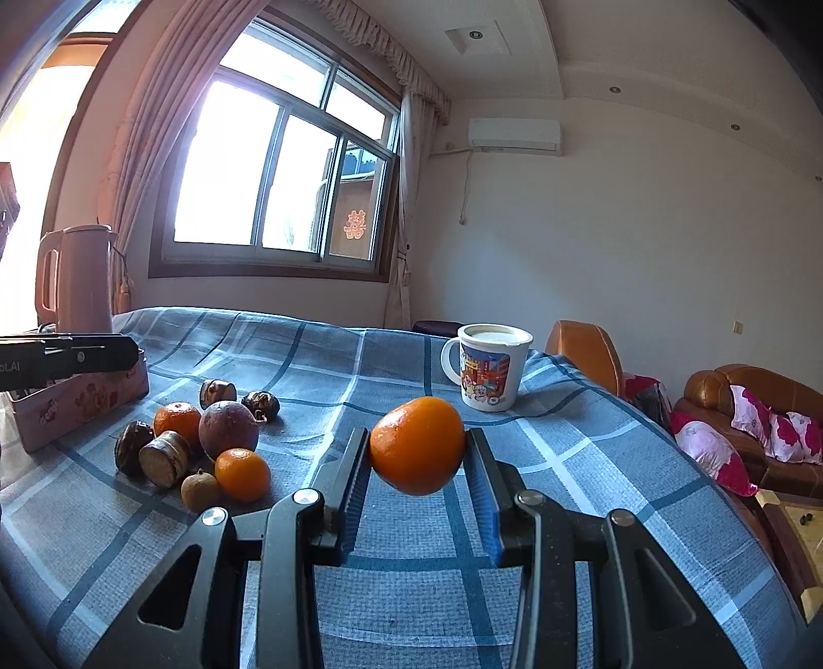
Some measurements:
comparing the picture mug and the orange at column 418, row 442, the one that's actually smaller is the orange.
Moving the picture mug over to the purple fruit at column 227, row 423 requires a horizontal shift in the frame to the left.
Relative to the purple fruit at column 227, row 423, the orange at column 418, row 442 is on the right in the image.
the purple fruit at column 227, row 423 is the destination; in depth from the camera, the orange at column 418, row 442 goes farther
